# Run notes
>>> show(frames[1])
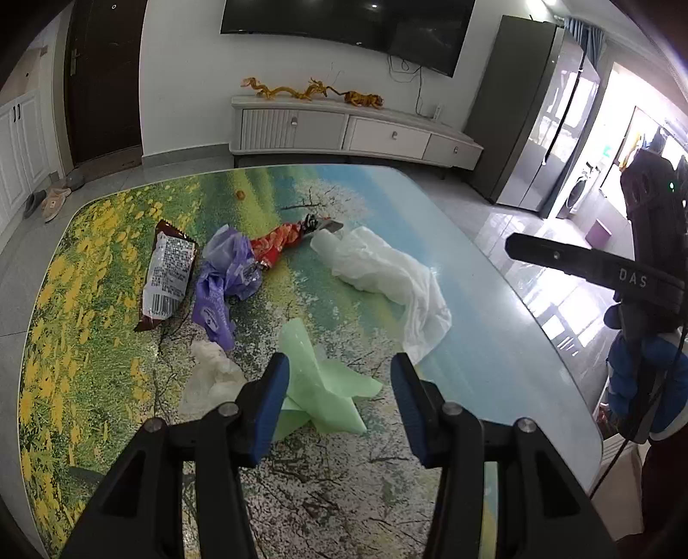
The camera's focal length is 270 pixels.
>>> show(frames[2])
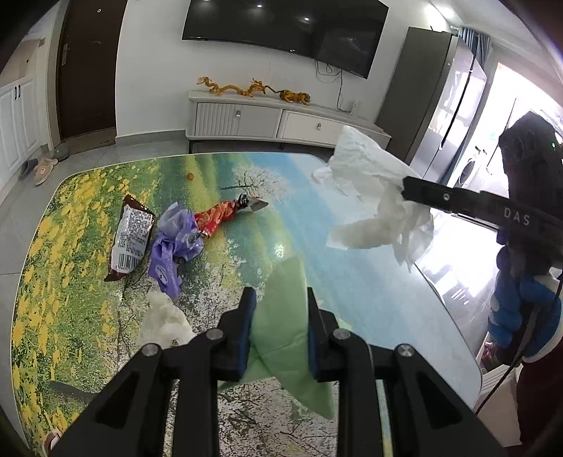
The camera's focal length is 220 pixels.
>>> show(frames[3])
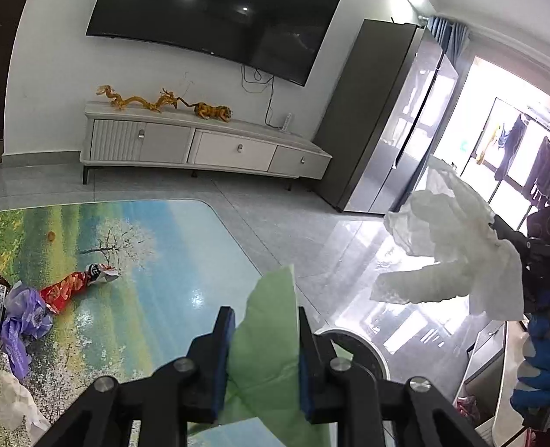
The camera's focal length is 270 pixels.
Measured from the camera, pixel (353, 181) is 207 cm away.
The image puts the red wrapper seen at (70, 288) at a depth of 23 cm.
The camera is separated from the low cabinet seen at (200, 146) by 154 cm.
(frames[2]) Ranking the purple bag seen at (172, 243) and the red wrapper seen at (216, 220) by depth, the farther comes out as the red wrapper.
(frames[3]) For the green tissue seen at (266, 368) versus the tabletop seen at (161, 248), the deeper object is the tabletop.
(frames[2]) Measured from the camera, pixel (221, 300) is 20 cm away.
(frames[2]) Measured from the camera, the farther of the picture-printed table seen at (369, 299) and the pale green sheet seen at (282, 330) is the picture-printed table.
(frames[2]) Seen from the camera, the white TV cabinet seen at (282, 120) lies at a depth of 140 cm.
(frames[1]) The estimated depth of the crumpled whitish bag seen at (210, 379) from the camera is 15 cm.
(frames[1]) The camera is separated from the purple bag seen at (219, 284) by 18 cm.
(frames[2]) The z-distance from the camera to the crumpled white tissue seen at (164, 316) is 15 cm.
